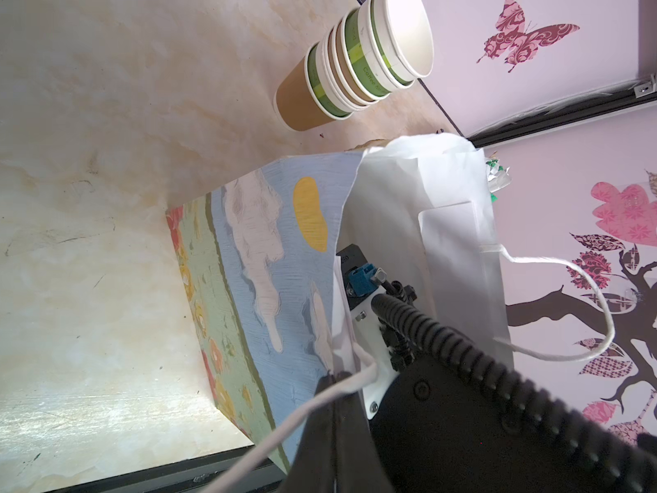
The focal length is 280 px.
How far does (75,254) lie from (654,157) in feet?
3.425

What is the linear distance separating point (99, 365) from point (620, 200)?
98.8 centimetres

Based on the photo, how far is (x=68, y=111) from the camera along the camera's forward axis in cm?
23.8

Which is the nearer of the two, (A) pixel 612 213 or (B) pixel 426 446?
(B) pixel 426 446

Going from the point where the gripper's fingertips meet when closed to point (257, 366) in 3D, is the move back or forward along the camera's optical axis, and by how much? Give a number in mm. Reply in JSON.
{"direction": "forward", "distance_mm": 72}

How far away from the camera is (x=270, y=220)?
123 mm

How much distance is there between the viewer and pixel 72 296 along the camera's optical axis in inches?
9.42

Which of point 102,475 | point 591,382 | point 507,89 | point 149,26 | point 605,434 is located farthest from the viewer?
point 507,89

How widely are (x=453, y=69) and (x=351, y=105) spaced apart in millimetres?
558

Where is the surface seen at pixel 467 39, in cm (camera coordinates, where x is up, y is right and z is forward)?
(44.8, 32.1, 61.3)

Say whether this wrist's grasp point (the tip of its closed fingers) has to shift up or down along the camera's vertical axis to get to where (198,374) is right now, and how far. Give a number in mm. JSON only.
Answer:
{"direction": "down", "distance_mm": 81}

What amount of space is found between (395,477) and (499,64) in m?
0.857

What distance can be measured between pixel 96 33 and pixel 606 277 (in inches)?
37.94

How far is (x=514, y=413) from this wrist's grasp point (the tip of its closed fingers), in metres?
0.054

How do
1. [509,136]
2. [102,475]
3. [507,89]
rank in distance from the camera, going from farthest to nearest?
[509,136] > [507,89] > [102,475]

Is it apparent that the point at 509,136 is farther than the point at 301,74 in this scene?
Yes

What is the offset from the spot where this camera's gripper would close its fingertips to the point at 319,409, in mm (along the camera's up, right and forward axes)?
(6, -3, -20)

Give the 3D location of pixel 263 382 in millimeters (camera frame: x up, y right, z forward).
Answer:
(-74, -38, 165)

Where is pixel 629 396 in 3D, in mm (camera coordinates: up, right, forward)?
(-287, 617, 565)

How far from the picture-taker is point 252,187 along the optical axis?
133 millimetres

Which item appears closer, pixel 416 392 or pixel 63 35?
pixel 416 392

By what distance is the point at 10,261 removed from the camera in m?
0.216

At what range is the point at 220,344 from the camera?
233 millimetres

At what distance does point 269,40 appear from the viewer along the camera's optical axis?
0.376 meters

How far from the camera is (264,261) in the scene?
0.134 m

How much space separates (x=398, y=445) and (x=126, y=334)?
0.273 metres

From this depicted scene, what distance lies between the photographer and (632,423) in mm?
555
